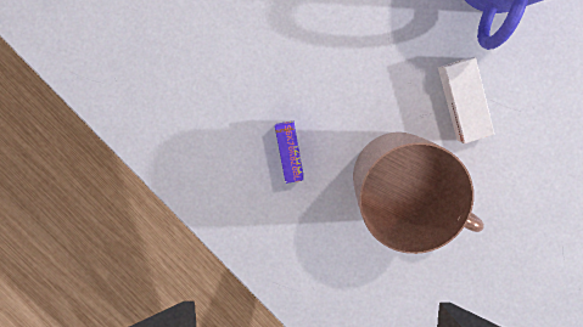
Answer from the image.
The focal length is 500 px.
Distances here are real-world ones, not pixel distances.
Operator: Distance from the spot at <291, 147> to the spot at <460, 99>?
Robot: 15.1 centimeters
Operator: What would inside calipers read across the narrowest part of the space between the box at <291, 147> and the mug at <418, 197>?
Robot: 4.5 centimeters
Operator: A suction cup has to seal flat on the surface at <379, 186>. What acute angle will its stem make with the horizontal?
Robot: 90 deg
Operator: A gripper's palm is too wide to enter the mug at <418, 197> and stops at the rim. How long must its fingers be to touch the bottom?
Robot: 8.1 centimeters
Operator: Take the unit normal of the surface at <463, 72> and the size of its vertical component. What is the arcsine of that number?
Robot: 90 deg
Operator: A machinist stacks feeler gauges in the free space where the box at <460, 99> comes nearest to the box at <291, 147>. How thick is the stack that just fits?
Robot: 13.7 centimeters
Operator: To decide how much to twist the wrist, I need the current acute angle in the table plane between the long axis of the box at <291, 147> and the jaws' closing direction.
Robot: 80 deg
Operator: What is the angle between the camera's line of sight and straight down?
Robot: 10 deg
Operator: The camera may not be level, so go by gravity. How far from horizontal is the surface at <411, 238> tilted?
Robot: 89 deg
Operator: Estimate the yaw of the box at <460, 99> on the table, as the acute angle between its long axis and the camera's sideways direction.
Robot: 71 deg
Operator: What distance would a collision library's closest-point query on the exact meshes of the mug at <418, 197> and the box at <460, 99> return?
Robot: 2.1 centimeters
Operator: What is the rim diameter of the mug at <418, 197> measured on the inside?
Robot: 8.4 centimeters
